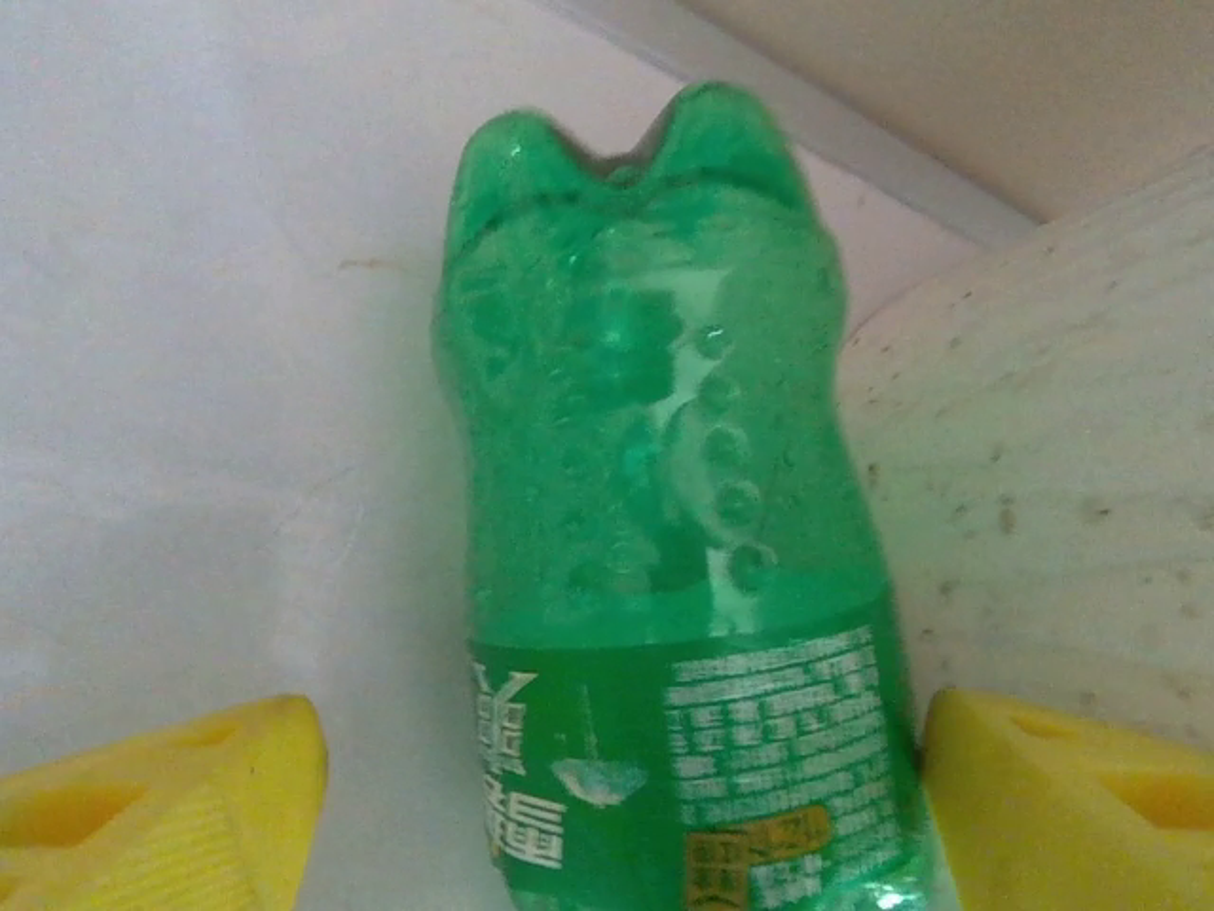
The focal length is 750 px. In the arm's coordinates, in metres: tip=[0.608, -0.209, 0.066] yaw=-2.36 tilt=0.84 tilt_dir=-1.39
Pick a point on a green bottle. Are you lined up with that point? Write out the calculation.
Green bottle: at (645, 494)
Where the gripper would land, going straight down: (620, 732)
Offset right in the picture ≈ -0.009 m (as if seen from straight overhead; perspective puts the point's pixel right of the landing spot)
Offset up in the picture ≈ 0.027 m
Picture right, in the arm's axes = (cos(yaw), sin(yaw)) = (cos(-2.36), sin(-2.36)) = (-0.710, -0.704)
Picture up, in the arm's axes = (-sin(yaw), cos(yaw)) = (0.704, -0.710)
Move = offset right × picture right + offset up × picture up = -0.009 × (-0.710, -0.704) + 0.027 × (0.704, -0.710) = (0.025, -0.013) m
Goal = tip + move = (0.608, -0.209) + (0.025, -0.013) = (0.633, -0.222) m
Length of the move = √(0.025² + (-0.013)²) = 0.028 m
Lined up (within 0.02 m)? 0.028 ≥ 0.02, so no
